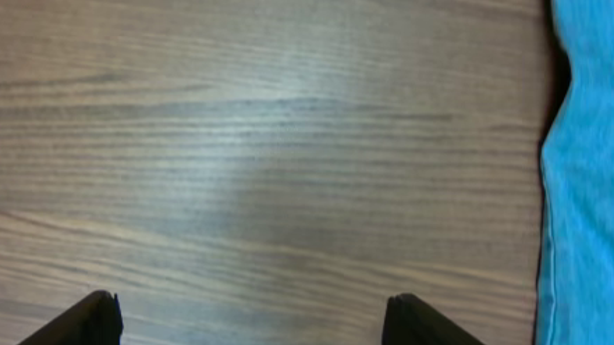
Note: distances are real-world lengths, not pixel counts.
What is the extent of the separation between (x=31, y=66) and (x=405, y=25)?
11.79 inches

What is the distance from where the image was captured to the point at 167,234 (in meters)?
0.350

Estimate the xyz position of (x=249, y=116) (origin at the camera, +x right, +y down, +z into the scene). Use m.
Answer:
(-0.046, -0.044, 0.352)

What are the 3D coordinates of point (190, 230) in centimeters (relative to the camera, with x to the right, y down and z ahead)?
(-9.3, 4.6, 35.2)

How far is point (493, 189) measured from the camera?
0.374m

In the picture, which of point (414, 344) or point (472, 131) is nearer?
point (414, 344)

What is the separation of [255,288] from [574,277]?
238 mm

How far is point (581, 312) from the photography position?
0.362 metres

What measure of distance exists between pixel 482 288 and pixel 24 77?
400 mm

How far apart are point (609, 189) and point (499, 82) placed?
11.1 cm

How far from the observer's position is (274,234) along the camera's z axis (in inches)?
14.12

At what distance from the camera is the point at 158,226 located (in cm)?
34.9

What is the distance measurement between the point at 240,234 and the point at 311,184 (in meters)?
0.068

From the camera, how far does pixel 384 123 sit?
363 mm

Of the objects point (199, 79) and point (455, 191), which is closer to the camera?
point (199, 79)

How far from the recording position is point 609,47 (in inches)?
13.96

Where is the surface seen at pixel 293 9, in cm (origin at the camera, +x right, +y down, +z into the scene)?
(-1.1, -12.9, 35.1)

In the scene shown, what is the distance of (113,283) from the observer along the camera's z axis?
13.70 inches

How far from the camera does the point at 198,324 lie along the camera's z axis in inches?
14.03

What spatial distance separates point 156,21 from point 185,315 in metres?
0.235

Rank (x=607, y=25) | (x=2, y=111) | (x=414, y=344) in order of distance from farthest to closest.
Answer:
(x=607, y=25), (x=2, y=111), (x=414, y=344)

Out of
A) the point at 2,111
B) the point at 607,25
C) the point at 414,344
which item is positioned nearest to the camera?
the point at 414,344
